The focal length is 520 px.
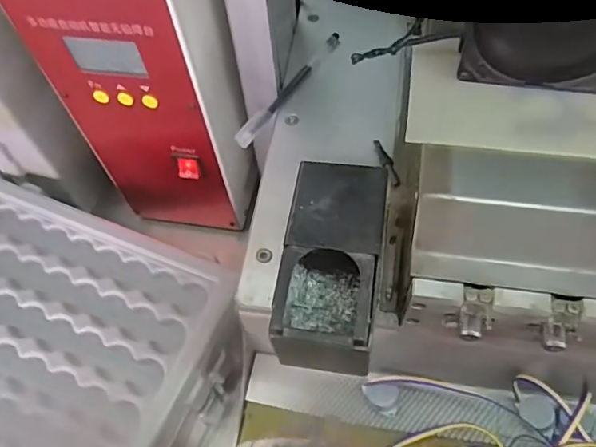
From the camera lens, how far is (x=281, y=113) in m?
0.429

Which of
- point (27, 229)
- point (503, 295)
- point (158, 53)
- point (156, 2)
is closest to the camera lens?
point (503, 295)

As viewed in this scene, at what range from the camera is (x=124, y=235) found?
48.6cm

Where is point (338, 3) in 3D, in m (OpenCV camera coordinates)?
(0.038, -0.209, 0.491)

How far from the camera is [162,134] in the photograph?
16.83 inches

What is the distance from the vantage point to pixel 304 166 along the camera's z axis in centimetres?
31.9

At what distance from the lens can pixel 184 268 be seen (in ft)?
1.515

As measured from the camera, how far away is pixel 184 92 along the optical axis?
37.7 centimetres

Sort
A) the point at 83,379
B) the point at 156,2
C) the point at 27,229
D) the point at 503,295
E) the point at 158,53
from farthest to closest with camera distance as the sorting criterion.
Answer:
the point at 27,229 > the point at 83,379 > the point at 158,53 > the point at 156,2 > the point at 503,295

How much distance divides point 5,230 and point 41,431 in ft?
0.658

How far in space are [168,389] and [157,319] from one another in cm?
6.8

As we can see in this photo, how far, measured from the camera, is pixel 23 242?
48.6 cm

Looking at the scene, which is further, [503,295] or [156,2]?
[156,2]

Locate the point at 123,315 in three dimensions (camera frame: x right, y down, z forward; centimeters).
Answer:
(-15.0, 7.9, 44.4)

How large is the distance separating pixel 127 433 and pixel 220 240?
7.58 inches

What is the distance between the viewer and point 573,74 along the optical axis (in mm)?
290

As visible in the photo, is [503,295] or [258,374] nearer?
[503,295]

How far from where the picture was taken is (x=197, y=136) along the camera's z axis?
1.386ft

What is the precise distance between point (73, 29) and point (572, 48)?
0.306m

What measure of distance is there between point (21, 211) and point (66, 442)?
0.227 meters

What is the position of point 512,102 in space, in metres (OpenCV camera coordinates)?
(0.127, -0.071, 0.305)

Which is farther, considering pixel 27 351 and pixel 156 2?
pixel 27 351

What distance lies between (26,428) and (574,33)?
1.504ft
